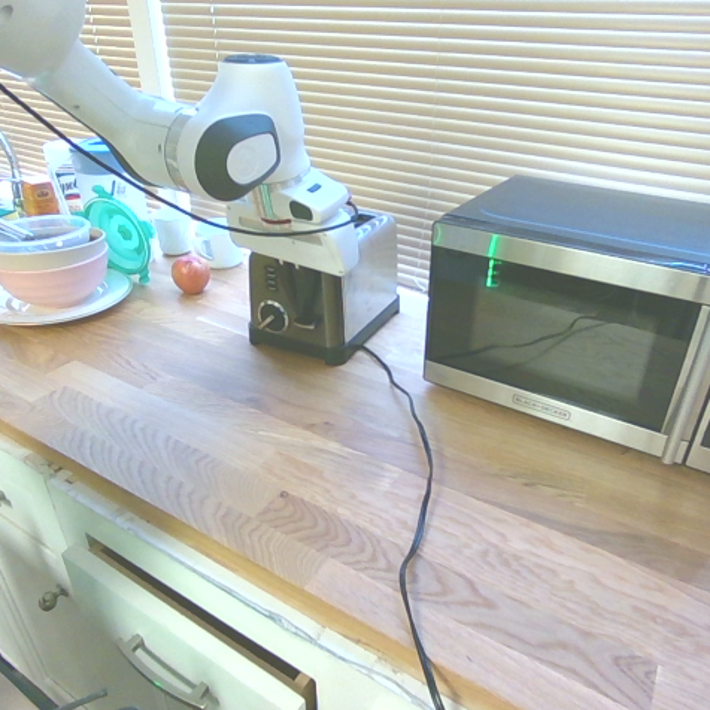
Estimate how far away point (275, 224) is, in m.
0.738
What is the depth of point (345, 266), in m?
0.731
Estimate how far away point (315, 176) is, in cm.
72.2
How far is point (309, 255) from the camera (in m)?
0.757
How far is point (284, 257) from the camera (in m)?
0.787
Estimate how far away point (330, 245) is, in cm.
72.2
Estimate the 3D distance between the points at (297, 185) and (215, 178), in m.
0.125
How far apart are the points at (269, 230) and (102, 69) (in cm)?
26.1
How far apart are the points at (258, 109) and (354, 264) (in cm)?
21.1
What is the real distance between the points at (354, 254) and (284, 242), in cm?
10.0
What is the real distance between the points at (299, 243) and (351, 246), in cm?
7.3
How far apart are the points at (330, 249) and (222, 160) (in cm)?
18.1
